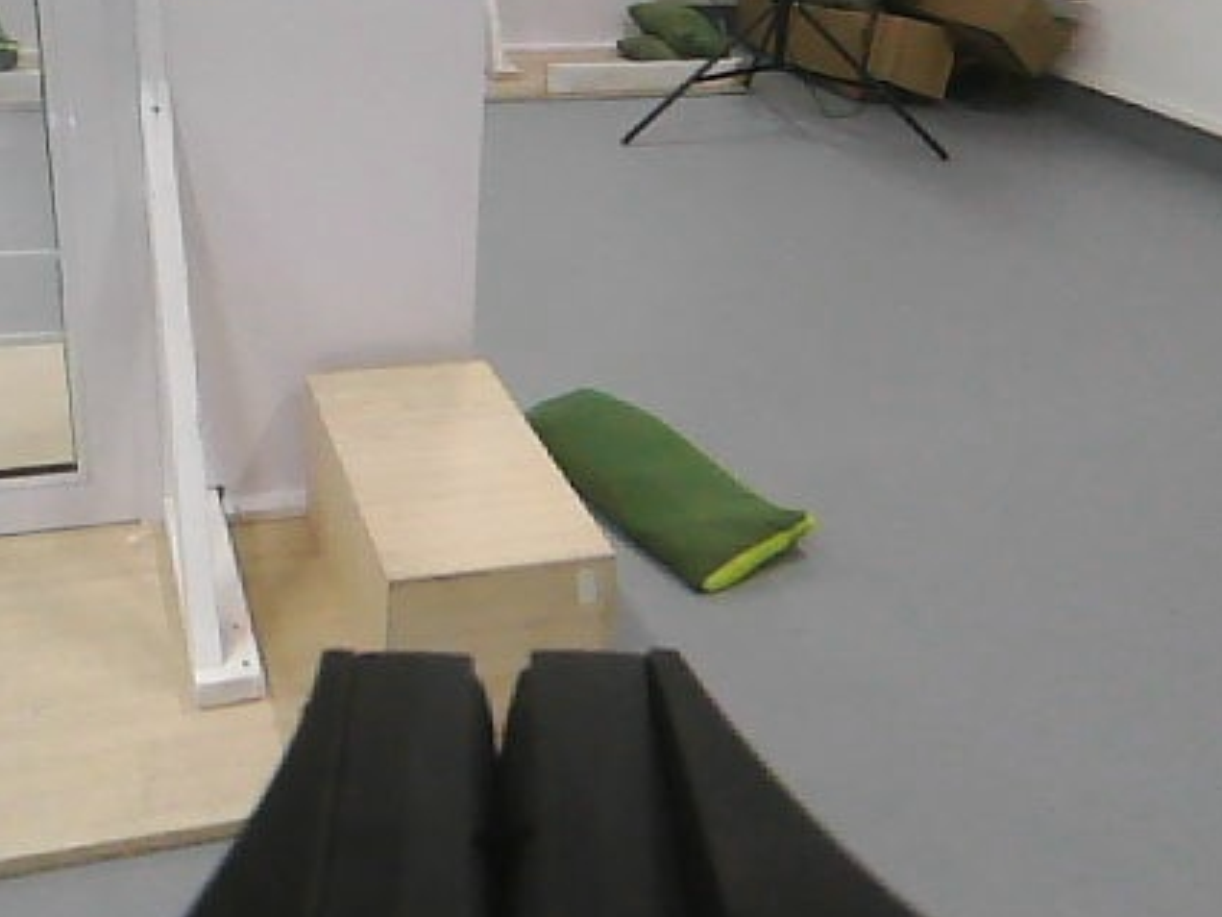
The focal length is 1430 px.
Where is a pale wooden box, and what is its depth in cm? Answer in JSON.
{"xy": [459, 543], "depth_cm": 144.9}
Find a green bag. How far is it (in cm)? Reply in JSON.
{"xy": [632, 465], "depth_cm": 197.6}
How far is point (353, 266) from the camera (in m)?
1.794
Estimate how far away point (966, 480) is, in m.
2.129
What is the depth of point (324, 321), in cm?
181.1
